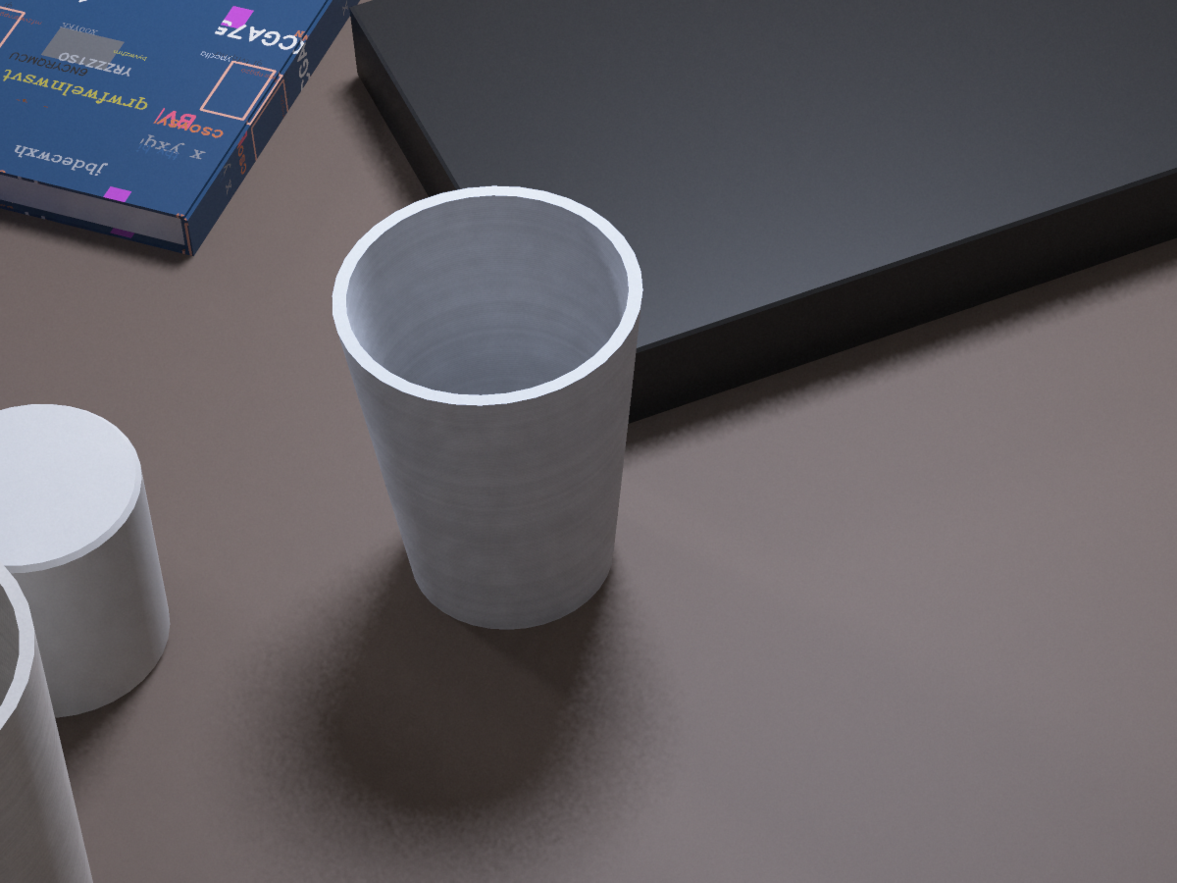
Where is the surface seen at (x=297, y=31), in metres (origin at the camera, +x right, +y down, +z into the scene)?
(-0.075, -0.105, 1.027)

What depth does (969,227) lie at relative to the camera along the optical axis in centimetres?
95.0

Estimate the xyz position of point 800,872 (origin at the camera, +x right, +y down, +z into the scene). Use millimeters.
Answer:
(45, 92, 852)

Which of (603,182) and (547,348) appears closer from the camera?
(547,348)

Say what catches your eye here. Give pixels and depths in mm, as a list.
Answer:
- cup (494, 325): 901 mm

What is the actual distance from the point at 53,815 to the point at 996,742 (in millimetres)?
209

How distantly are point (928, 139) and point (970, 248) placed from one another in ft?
0.119

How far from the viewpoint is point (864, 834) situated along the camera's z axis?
0.858m

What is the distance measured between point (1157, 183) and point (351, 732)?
24.0 cm

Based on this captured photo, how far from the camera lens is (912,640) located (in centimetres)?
89.5

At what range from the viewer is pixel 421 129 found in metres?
0.984

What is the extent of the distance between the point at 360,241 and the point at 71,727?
0.127 meters

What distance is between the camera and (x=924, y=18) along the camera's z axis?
3.288 feet

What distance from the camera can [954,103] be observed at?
980 millimetres

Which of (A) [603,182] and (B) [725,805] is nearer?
(B) [725,805]

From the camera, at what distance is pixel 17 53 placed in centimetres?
102.7

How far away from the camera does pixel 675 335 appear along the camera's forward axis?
0.930 m

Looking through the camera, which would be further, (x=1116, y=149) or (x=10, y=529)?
(x=1116, y=149)
